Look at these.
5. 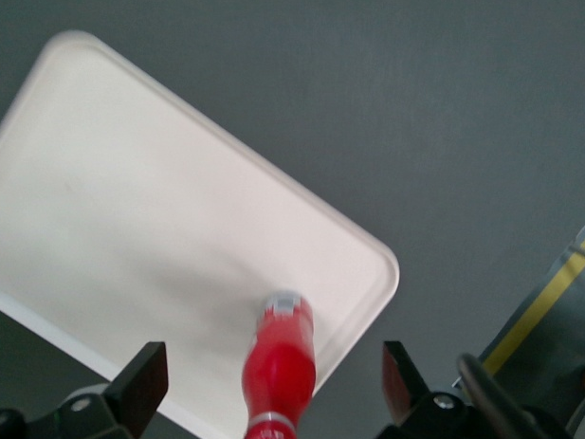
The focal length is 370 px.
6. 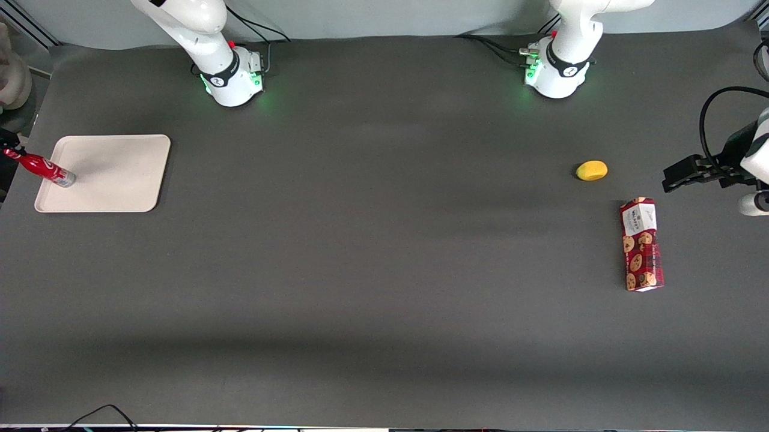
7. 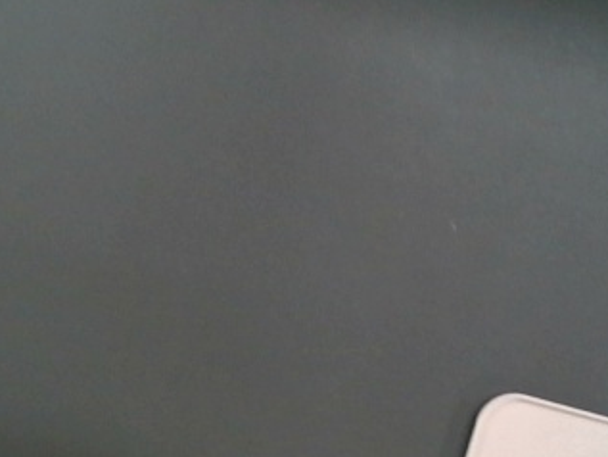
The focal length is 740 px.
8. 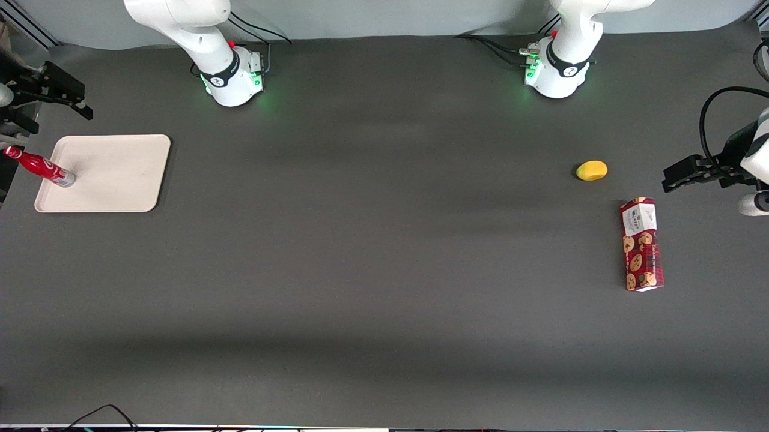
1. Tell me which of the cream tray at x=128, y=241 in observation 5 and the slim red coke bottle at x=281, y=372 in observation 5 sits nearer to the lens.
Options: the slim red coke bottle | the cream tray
the slim red coke bottle
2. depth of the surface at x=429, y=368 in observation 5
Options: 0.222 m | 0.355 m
0.355 m
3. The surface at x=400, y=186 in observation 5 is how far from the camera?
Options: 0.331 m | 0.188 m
0.331 m
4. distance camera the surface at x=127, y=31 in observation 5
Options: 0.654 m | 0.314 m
0.314 m
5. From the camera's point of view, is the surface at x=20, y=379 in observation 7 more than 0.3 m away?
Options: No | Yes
Yes
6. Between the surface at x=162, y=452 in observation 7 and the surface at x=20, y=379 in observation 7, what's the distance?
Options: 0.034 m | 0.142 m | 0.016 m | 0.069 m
0.142 m
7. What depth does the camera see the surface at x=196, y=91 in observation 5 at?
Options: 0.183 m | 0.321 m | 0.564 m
0.321 m
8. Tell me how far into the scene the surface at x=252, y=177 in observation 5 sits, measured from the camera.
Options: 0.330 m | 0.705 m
0.330 m
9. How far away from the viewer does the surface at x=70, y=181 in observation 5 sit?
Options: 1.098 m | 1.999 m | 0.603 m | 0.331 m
0.331 m
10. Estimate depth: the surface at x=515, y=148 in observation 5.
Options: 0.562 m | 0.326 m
0.326 m
